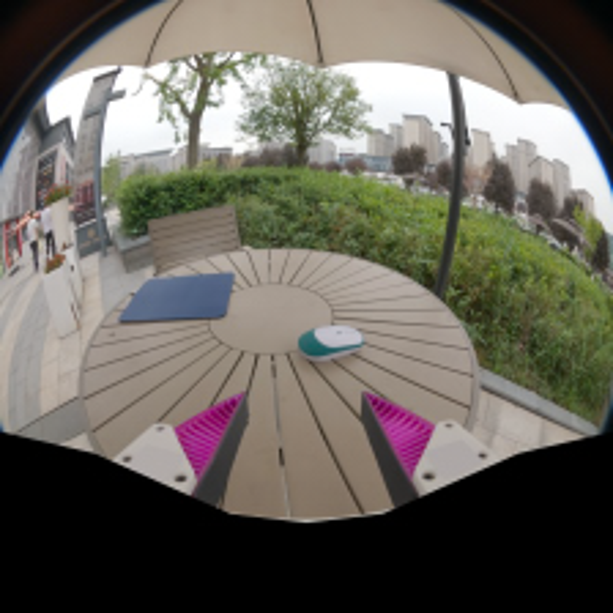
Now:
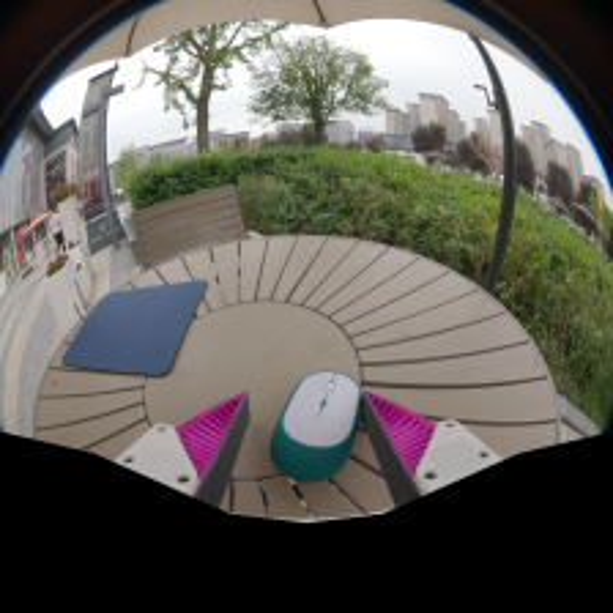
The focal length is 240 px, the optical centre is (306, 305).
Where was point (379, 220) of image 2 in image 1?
[351, 240]
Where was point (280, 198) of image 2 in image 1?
[264, 218]
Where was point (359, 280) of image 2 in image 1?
[333, 275]
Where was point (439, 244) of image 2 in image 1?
[403, 261]
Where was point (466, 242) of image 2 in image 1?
[426, 258]
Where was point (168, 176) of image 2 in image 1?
[160, 189]
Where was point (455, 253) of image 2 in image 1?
[417, 268]
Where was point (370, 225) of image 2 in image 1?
[344, 244]
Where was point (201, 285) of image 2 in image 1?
[230, 275]
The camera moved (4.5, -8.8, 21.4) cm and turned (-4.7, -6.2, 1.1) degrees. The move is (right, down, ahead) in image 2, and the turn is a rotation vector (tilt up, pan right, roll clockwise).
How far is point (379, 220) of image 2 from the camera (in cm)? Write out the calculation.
Match in image 1: (351, 240)
Lens distortion: too large to triangulate
Estimated depth ≈ 163.0 cm
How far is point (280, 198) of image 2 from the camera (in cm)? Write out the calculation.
Match in image 1: (264, 218)
Lens distortion: too large to triangulate
Estimated depth ≈ 218.5 cm
